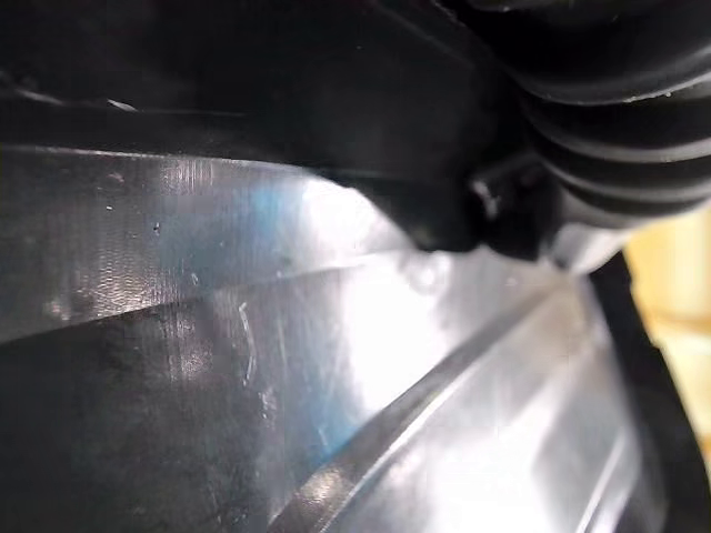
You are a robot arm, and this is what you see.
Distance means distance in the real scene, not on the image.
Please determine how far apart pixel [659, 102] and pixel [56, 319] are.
0.149 m
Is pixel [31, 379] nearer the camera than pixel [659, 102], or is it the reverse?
pixel [659, 102]
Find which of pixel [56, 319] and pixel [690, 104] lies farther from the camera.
pixel [56, 319]
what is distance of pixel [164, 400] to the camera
0.084 m
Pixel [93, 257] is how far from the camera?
0.091 m
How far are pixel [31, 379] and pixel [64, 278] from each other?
0.027 m
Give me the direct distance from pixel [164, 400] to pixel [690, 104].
0.128 m
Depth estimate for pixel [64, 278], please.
0.089 m
